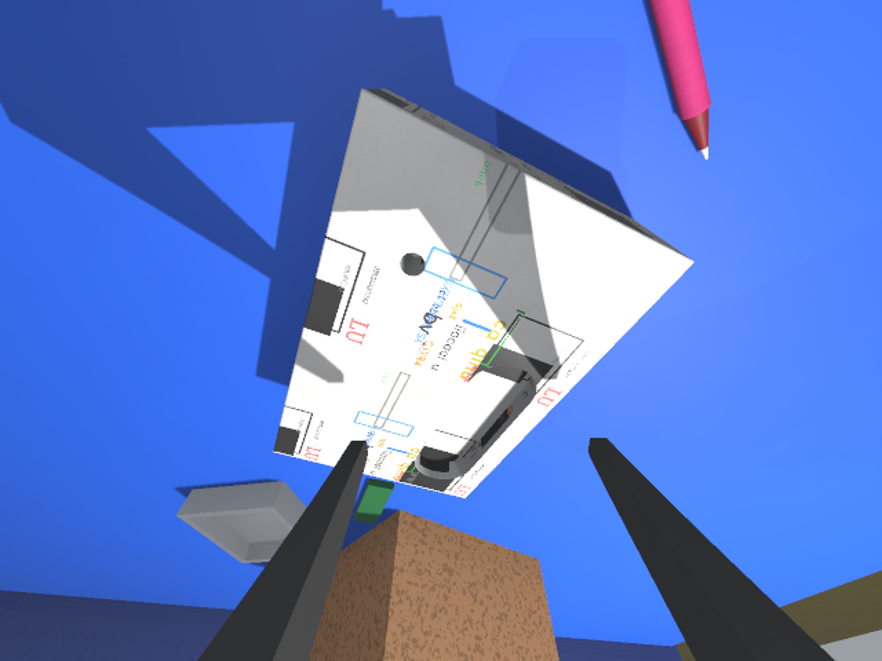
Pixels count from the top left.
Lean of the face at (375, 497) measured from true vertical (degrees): 90
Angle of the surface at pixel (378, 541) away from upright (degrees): 0
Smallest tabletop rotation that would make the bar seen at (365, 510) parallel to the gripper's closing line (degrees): 68
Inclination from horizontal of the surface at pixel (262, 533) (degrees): 0
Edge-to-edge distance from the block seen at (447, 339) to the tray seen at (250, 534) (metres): 0.124
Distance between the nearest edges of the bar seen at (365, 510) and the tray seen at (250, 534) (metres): 0.042
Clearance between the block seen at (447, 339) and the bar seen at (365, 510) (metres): 0.085
